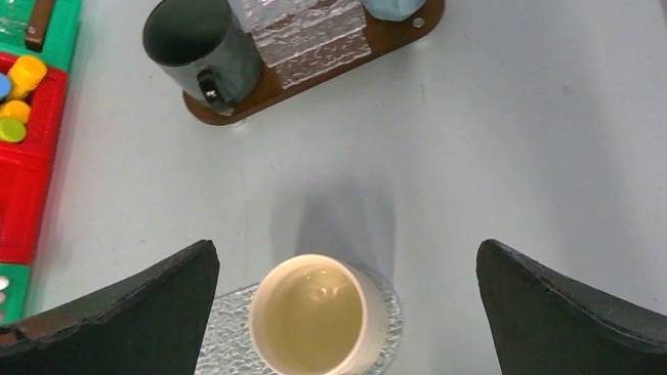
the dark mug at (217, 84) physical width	3.2 inches.
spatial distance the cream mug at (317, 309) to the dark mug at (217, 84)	9.1 inches.
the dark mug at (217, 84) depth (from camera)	16.5 inches.
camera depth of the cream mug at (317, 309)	15.7 inches.
